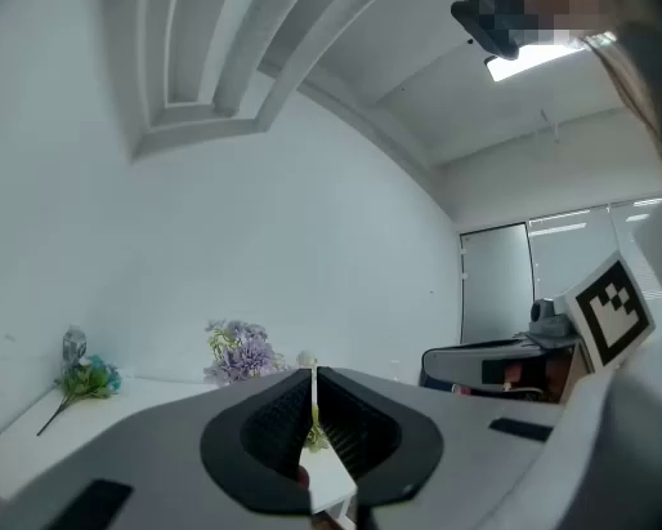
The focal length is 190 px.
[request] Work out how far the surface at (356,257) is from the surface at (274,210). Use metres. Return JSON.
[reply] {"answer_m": 0.57}
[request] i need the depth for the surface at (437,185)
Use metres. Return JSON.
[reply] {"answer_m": 2.67}
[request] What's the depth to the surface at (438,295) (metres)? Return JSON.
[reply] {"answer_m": 1.93}
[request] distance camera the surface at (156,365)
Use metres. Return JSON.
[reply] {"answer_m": 0.50}
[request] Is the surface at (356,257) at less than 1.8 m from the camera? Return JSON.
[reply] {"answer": true}
